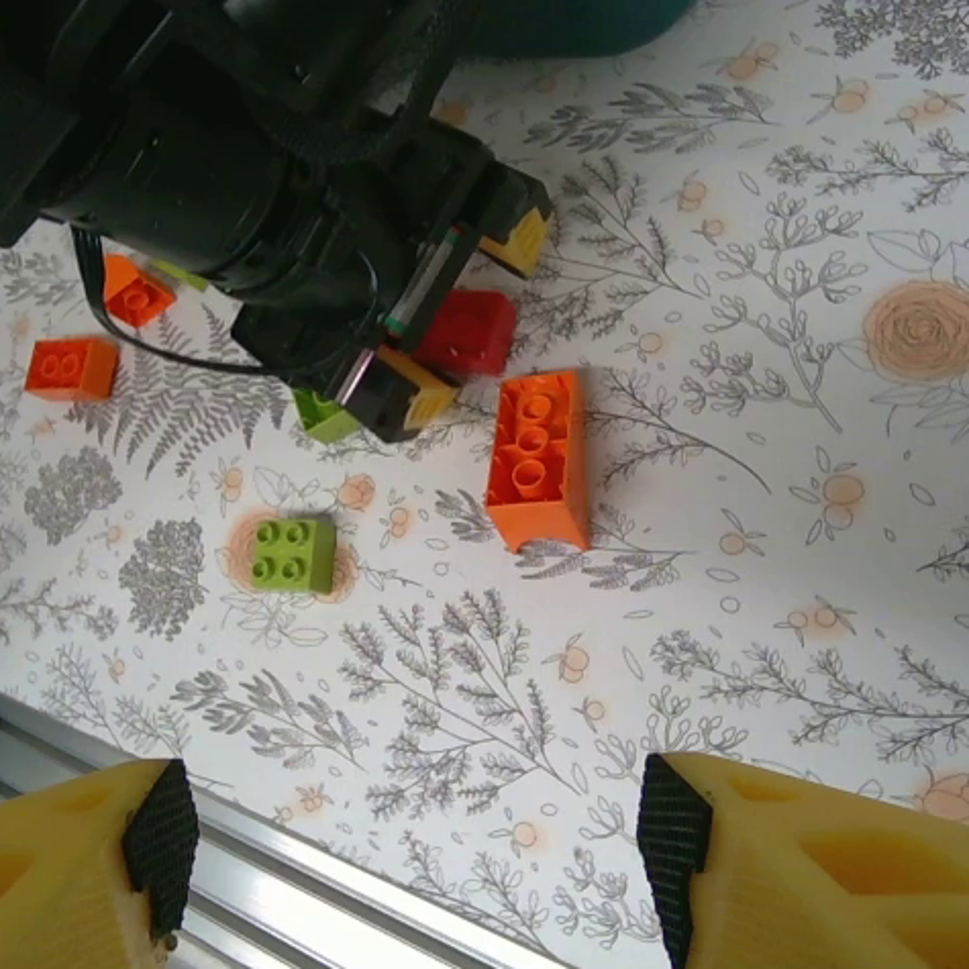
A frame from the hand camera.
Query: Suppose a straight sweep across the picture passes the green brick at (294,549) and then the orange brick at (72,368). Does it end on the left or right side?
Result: left
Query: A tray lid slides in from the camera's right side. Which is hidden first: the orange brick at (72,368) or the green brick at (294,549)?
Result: the green brick
